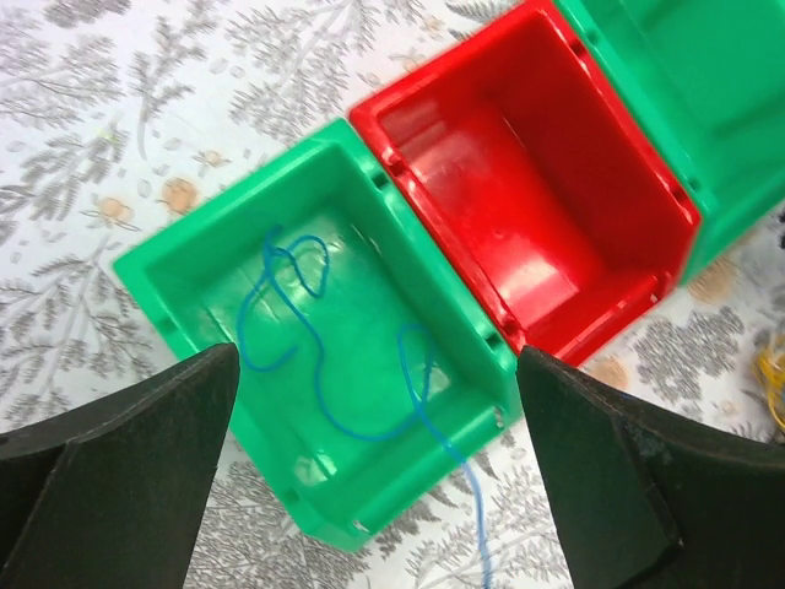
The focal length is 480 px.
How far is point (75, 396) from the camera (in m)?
0.265
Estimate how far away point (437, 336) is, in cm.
28.9
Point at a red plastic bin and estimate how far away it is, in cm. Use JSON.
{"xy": [516, 152], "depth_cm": 30.9}
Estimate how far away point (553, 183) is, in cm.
30.4
